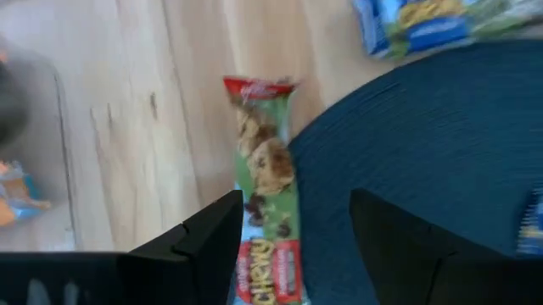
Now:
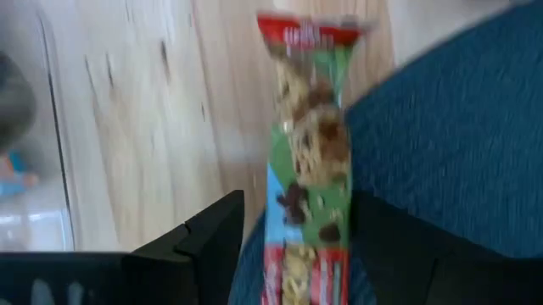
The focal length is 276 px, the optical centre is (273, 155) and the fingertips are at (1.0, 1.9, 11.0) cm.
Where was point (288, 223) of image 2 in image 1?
[253, 225]
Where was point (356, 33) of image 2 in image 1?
[291, 87]
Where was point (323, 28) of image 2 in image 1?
[267, 85]
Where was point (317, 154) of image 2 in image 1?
[269, 172]
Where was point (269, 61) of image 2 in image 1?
[231, 108]
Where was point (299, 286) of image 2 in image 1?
[263, 272]
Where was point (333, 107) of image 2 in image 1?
[277, 138]
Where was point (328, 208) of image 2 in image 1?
[280, 212]
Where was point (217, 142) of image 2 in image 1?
[195, 168]
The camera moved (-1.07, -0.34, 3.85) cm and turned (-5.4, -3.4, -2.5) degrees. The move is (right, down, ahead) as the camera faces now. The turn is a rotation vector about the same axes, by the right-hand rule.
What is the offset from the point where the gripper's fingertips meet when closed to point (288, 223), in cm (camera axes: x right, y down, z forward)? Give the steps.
Match in image 1: (253, 225)
Lens distortion: small
Corrected for the turn = (253, 225) rotated by (5.4, 3.4, 2.5) degrees = (267, 197)
Parallax in y = 197 − 223 = -26 px
Pixels from centre = 197 − 155 = 42 px
Depth = (focal length × move down − pixels from centre × move ahead) ÷ parallax = (276 × (-0.34) − 42 × 3.85) ÷ (-26) = (-93.84 − 161.7) ÷ (-26) = -255.54 ÷ (-26) = 9.8 cm
Right of the camera = (x − centre x) × depth ÷ focal length = (288 − 273) × 9.8 ÷ 276 = 0.5 cm
Down from the camera = (y − centre y) × depth ÷ focal length = (223 − 155) × 9.8 ÷ 276 = 2.4 cm
From the fingertips = (right, down, depth) − fingertips = (0.5, 2.4, 9.8) − (1.0, 1.9, 11.0) = (-0.5, 0.5, -1.2) cm
If I closed now, would that point be between the fingertips? yes
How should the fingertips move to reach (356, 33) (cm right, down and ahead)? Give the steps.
Match in image 1: (291, 87)
Lens distortion: small
Corrected for the turn = (291, 87) rotated by (5.4, 3.4, 2.5) degrees = (312, 59)
Parallax in x = 312 − 356 = -44 px
Pixels from centre = 312 − 273 = 39 px
Depth = (focal length × move right − pixels from centre × move ahead) ÷ parallax = (276 × (-1.07) − 39 × 3.85) ÷ (-44) = (-295.32 − 150.15) ÷ (-44) = -445.47 ÷ (-44) = 10.1 cm
Right of the camera = (x − centre x) × depth ÷ focal length = (356 − 273) × 10.1 ÷ 276 = 3.0 cm
Down from the camera = (y − centre y) × depth ÷ focal length = (33 − 155) × 10.1 ÷ 276 = -4.5 cm
From the fingertips = (right, down, depth) − fingertips = (3.0, -4.5, 10.1) − (1.0, 1.9, 11.0) = (2.0, -6.4, -0.9) cm
If I closed now, would that point be between the fingertips? no
